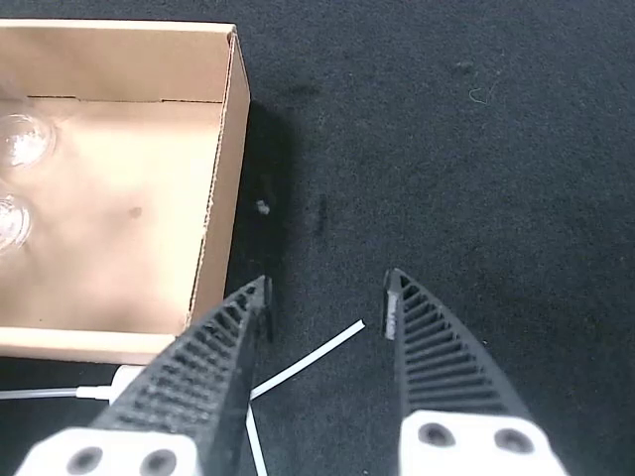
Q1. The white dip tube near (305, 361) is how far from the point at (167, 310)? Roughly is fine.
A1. ~3 in.

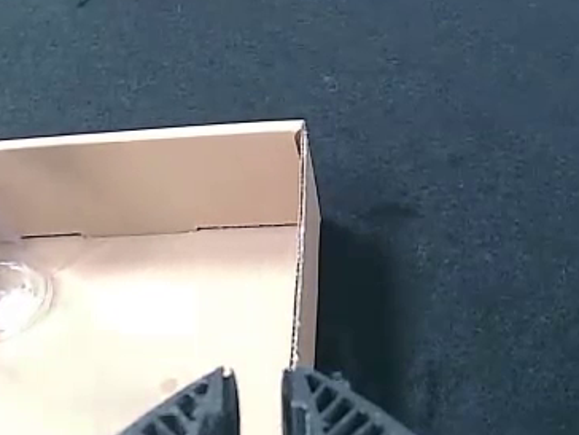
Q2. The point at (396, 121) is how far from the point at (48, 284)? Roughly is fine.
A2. ~7 in.

